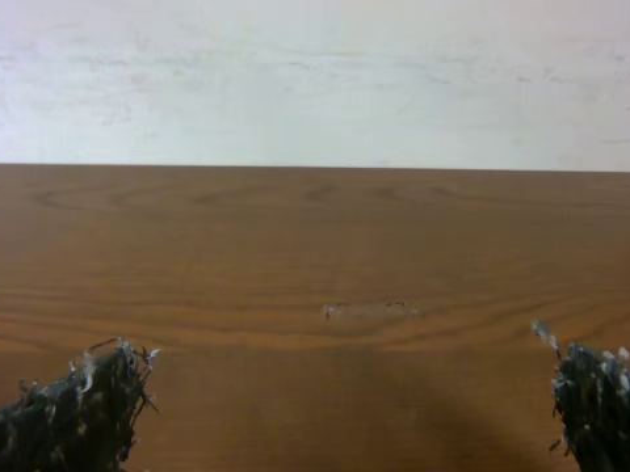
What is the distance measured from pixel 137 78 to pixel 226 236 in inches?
10.45

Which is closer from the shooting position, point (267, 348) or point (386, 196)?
point (267, 348)

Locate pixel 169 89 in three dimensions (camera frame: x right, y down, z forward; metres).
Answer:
(-0.189, -0.192, 0.566)

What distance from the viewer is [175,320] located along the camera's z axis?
352 mm

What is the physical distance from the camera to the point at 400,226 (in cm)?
48.0

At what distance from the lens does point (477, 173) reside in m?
0.608

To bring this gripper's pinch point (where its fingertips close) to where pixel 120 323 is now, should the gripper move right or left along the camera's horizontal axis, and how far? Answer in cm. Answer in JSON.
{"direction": "left", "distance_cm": 16.1}

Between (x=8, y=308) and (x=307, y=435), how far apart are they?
0.906 ft

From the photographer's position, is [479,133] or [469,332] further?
[479,133]

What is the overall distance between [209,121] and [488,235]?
39.1 centimetres

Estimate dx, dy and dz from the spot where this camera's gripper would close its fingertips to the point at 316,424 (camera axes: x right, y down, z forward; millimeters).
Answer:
(-3, 86, 177)

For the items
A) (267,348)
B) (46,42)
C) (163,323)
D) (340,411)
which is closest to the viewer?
(340,411)

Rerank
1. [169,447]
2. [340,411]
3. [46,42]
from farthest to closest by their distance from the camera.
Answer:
1. [46,42]
2. [340,411]
3. [169,447]

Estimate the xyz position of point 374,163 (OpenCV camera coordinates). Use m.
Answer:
(0.087, -0.106, 0.614)

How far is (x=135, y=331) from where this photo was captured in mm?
342

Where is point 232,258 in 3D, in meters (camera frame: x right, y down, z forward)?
(-0.080, 0.023, 0.426)

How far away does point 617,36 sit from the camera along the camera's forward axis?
51.9 centimetres

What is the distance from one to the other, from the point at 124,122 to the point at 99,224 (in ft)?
0.594

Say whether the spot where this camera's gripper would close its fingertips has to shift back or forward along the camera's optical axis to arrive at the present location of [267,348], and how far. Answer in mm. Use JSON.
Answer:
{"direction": "forward", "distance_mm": 231}

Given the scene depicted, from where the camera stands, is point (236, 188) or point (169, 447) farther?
point (236, 188)

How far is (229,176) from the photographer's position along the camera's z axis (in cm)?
59.1

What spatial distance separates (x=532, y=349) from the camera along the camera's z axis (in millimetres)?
323

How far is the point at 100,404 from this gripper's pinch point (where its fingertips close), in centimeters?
4.7

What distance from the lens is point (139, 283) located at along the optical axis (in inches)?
15.42

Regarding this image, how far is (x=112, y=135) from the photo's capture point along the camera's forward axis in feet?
1.967

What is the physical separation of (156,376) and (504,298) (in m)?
0.294

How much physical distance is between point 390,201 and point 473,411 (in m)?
0.303
